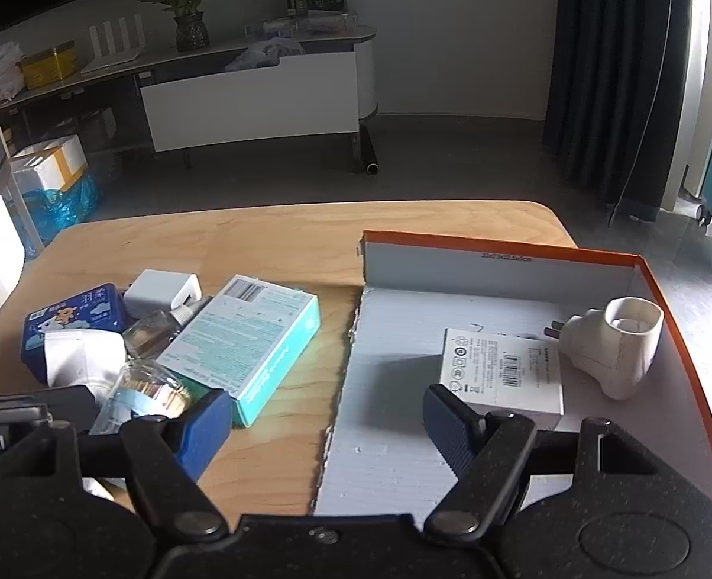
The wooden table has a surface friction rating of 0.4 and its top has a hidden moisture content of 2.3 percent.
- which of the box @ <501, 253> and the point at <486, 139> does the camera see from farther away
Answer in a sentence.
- Looking at the box @ <501, 253> and the point at <486, 139>, the one further back is the point at <486, 139>.
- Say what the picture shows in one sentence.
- The picture shows a gripper above a wooden table with assorted small packages and bottles on the left and an open carton holding two white items on the right.
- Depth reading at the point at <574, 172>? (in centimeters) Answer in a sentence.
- The point at <574, 172> sits 119 centimetres from the camera.
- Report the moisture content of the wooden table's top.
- The moisture content of the table's top is 2.3 percent.
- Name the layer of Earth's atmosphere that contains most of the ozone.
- The stratosphere
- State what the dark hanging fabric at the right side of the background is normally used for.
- Covering a window or blocking light
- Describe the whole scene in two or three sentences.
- A black gripper with blue pads reaches over a light wooden table, where a cluster of small items including a teal and white box sits on the left. On the right, a shallow open carton with an orange edge holds a small white box and a white plug-like object. Behind the table are a grey floor, a long white and dark cabinet and a dark curtain.
